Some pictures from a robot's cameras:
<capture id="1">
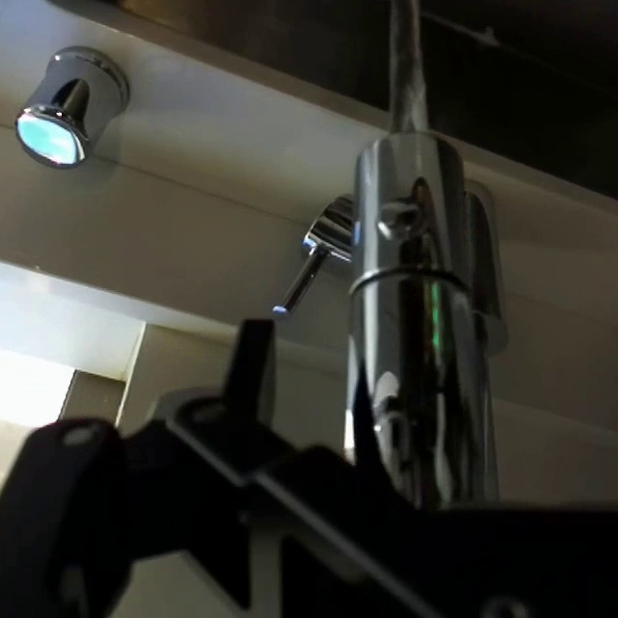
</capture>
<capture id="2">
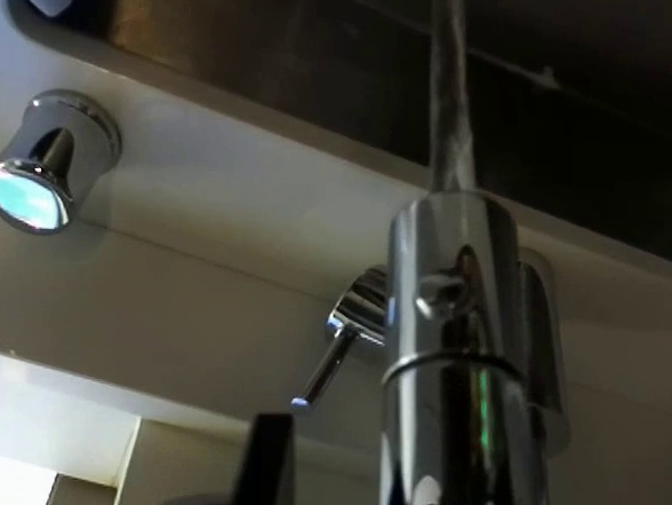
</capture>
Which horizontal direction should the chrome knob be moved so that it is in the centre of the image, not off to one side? right
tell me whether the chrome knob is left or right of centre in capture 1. left
